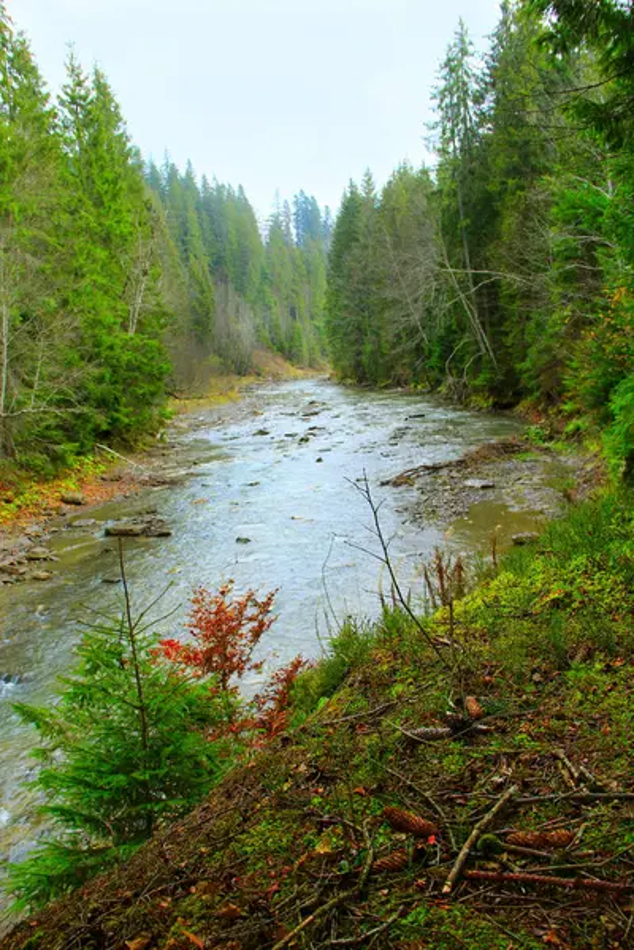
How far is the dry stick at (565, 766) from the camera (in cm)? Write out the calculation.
Opposite edges: (553, 750), (576, 788)
Real span ≈ 17.4 cm
Span in pixels = √((576 − 553)² + (788 − 750)²) = 44 px
Focal length ≈ 550 px
Distance from the camera = focal length × real span ÷ span in pixels = 550 × 17.4 ÷ 44 = 217.5 cm
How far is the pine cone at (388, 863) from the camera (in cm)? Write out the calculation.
Opposite edges: (372, 871), (407, 854)
Real span ≈ 12.8 cm
Span in pixels = √((407 − 372)² + (871 − 854)²) = 39 px
Distance from the camera = focal length × real span ÷ span in pixels = 550 × 12.8 ÷ 39 = 180.5 cm
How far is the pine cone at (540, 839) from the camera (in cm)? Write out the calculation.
Opposite edges: (505, 840), (574, 838)
Real span ≈ 22.8 cm
Span in pixels = √((574 − 505)² + (840 − 838)²) = 69 px
Distance from the camera = focal length × real span ÷ span in pixels = 550 × 22.8 ÷ 69 = 181.7 cm
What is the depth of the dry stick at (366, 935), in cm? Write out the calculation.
Opposite edges: (328, 949), (404, 912)
Real span ≈ 23.9 cm
Span in pixels = √((404 − 328)² + (949 − 912)²) = 85 px
Distance from the camera = focal length × real span ÷ span in pixels = 550 × 23.9 ÷ 85 = 154.6 cm
